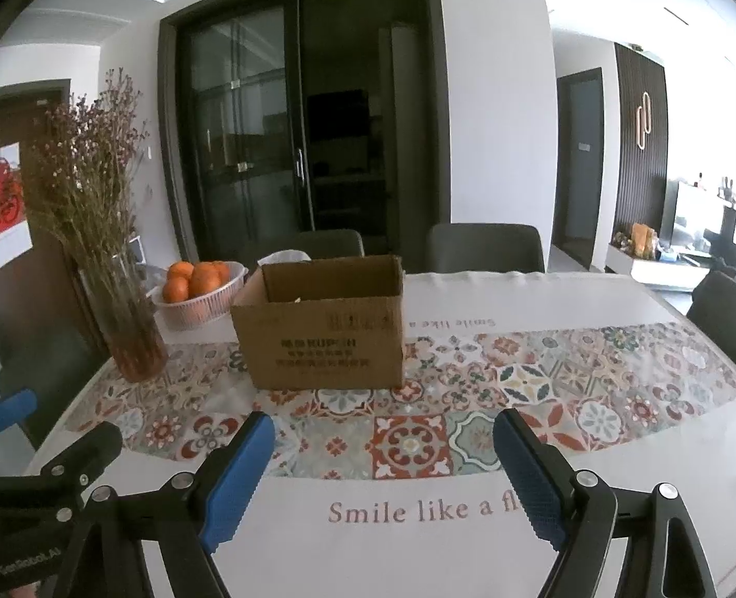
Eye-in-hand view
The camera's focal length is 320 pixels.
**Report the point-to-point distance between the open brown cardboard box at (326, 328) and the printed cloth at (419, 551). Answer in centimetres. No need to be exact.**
29 centimeters

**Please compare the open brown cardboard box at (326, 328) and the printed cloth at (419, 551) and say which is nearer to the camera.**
the printed cloth

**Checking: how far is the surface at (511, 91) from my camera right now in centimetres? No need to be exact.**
125 centimeters

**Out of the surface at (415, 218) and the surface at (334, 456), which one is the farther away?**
the surface at (415, 218)

